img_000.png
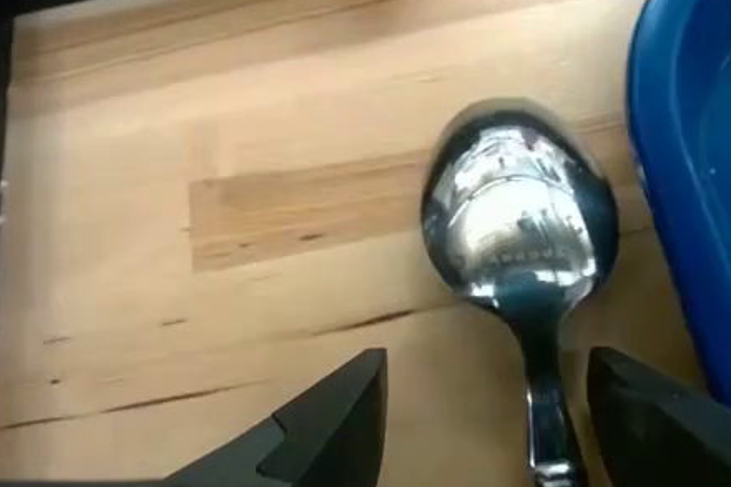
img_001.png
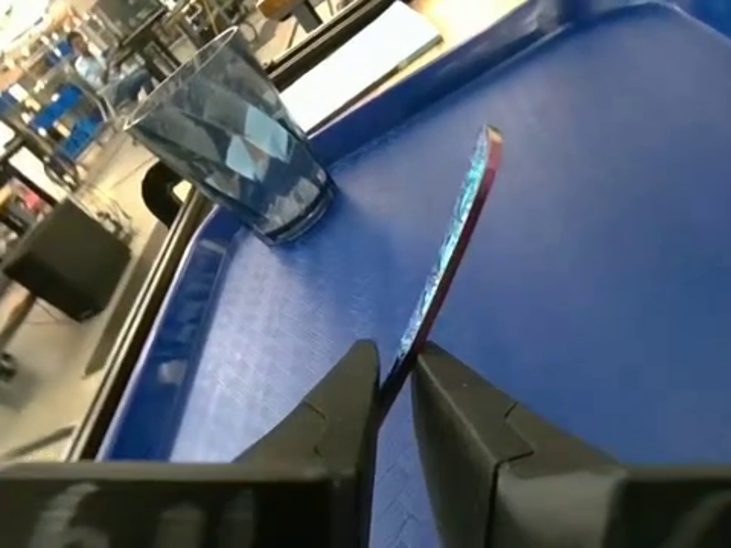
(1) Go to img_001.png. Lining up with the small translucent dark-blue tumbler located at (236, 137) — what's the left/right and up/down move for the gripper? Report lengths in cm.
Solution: 7.8 cm to the left; 3.4 cm up
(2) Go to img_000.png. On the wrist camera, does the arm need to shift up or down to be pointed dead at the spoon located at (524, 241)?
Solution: up
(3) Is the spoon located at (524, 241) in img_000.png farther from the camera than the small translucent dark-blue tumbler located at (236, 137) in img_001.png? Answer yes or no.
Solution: no
